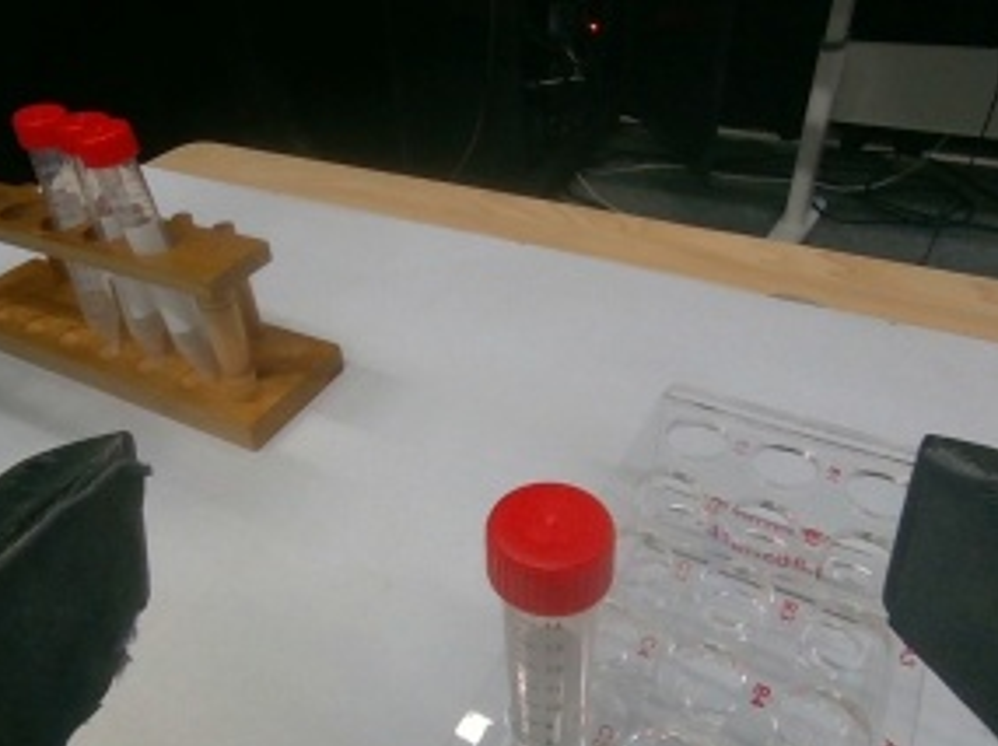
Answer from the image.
Which side of the image, right or left, is farther from the wooden rack at (19, 313)? -> right
To set a sponge in the opposite half of the image from the wooden rack at (19, 313), should the robot put it in the right or left half? -> right
